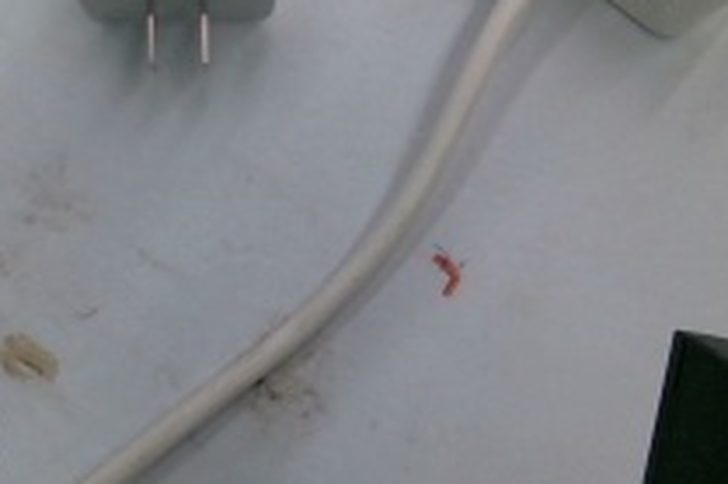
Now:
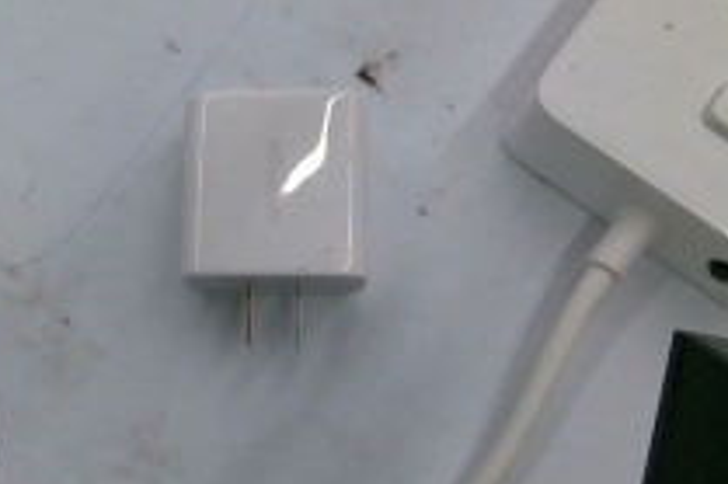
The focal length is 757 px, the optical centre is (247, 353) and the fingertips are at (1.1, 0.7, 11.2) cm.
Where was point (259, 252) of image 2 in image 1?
out of view
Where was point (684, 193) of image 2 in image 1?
out of view
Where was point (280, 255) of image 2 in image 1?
out of view
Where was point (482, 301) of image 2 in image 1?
[400, 27]
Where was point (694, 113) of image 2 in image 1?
out of view
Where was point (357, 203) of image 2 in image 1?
out of view
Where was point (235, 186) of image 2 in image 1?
out of view
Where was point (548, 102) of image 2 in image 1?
out of view
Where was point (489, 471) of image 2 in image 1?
[403, 207]
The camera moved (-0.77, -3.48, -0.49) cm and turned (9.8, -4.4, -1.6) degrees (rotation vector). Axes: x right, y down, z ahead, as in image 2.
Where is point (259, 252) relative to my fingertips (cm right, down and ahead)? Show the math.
In image 1: out of view, so can't triangulate
Depth ≈ 18.6 cm
Right of the camera = (x - centre x) × depth / focal length = (259 - 247) × 18.6 / 757 = 0.3 cm
Down from the camera = (y - centre y) × depth / focal length = (252 - 353) × 18.6 / 757 = -2.5 cm
From the fingertips = (right, down, depth) - fingertips = (0.3, -2.5, 18.6) - (1.1, 0.7, 11.2) = (-0.8, -3.2, 7.4) cm
Between the fingers? no
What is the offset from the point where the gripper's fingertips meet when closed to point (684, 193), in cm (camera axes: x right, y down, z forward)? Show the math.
In image 1: out of view, so can't triangulate
Depth ≈ 18.0 cm
Right of the camera = (x - centre x) × depth / focal length = (684 - 247) × 18.0 / 757 = 10.4 cm
Down from the camera = (y - centre y) × depth / focal length = (193 - 353) × 18.0 / 757 = -3.8 cm
From the fingertips = (right, down, depth) - fingertips = (10.4, -3.8, 18.0) - (1.1, 0.7, 11.2) = (9.3, -4.5, 6.8) cm
Between the fingers? no
